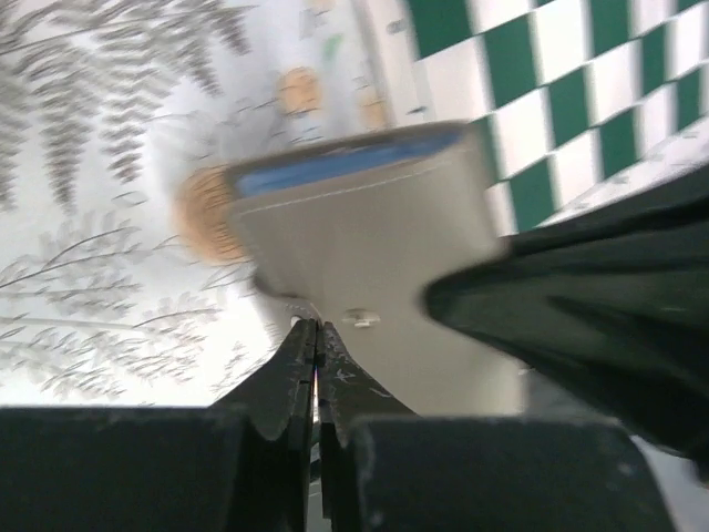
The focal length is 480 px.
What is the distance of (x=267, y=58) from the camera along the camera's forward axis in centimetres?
18.0

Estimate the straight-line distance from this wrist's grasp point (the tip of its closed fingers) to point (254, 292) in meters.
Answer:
0.063

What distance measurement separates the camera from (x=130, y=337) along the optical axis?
0.589ft

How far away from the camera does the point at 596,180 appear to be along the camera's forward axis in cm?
30.0

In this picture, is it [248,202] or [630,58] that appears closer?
[248,202]

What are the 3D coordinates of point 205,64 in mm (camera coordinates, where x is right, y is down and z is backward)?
(-54, -73, -169)

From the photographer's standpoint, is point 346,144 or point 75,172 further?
point 75,172

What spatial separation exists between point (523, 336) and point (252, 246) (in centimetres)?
8.3

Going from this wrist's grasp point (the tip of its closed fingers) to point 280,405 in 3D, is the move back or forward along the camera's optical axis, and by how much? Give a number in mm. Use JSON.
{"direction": "back", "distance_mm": 68}

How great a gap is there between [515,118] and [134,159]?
7.38 inches

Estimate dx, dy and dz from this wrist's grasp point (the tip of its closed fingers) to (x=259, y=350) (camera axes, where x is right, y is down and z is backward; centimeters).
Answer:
(-3.0, 1.8, -6.2)

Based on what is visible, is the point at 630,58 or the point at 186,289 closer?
the point at 186,289

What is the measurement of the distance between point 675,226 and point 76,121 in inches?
6.99

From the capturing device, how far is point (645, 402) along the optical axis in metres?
0.136

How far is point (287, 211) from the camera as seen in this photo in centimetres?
12.9

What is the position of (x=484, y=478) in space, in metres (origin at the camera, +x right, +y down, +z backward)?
(0.008, 0.014, -0.031)

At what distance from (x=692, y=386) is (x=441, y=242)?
0.241ft

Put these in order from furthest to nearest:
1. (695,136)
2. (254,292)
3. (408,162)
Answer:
(695,136) → (254,292) → (408,162)

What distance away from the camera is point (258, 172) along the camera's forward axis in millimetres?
139

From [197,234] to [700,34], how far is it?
337 mm

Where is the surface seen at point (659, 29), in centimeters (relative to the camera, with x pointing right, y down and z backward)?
(18.0, -14.0, -29.4)

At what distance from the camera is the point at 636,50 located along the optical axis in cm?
28.8

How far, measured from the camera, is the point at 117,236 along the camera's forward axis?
0.168 metres

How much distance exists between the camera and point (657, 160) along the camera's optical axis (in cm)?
32.8

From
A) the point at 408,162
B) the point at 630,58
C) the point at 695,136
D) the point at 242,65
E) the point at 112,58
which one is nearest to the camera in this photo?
the point at 408,162

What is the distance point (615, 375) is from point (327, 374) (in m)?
0.090

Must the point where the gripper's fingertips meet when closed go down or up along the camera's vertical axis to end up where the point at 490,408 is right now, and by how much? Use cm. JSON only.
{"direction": "down", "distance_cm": 2.8}
